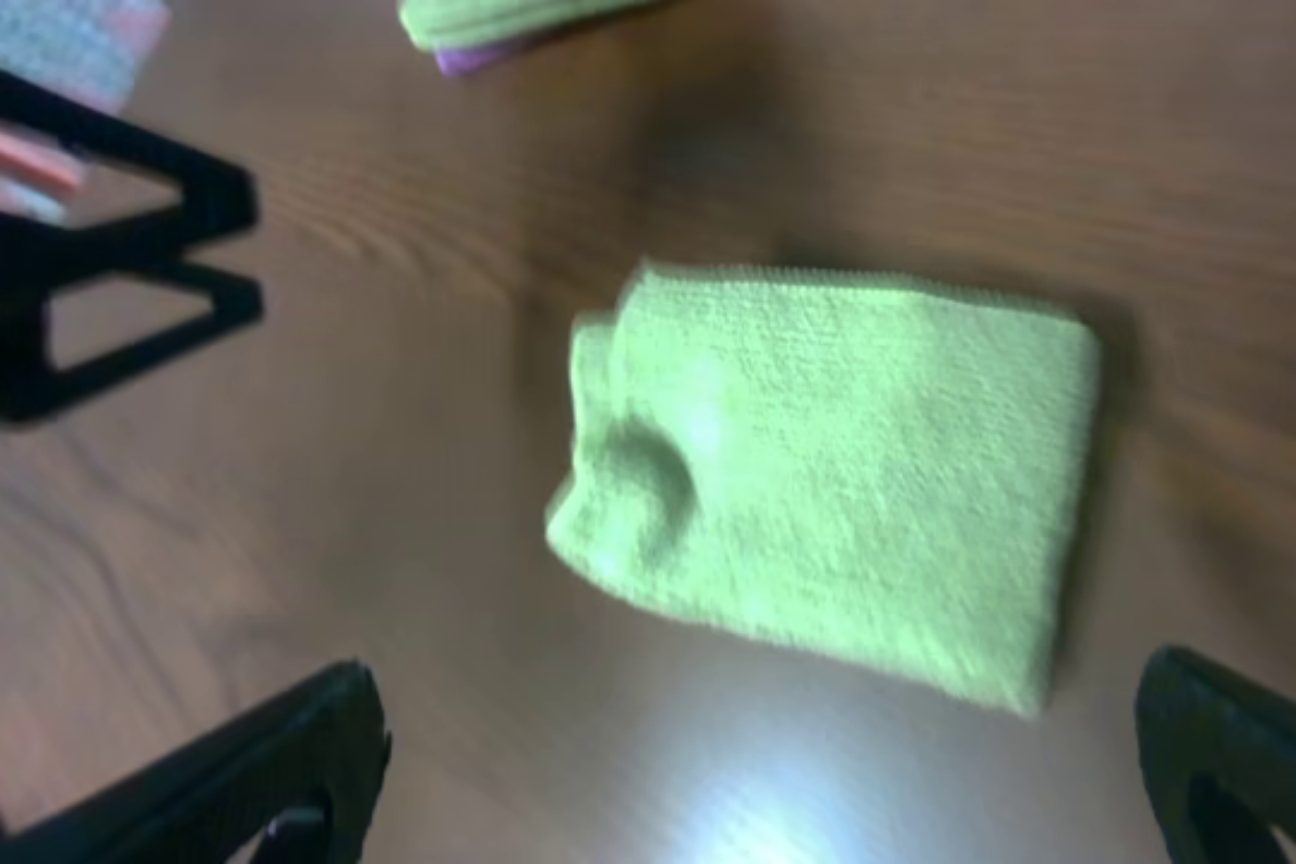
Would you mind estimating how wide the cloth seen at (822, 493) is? 10.7 cm wide.
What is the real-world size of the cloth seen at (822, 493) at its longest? It's 15.3 cm long.
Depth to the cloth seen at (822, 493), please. Its depth is about 21.9 cm.
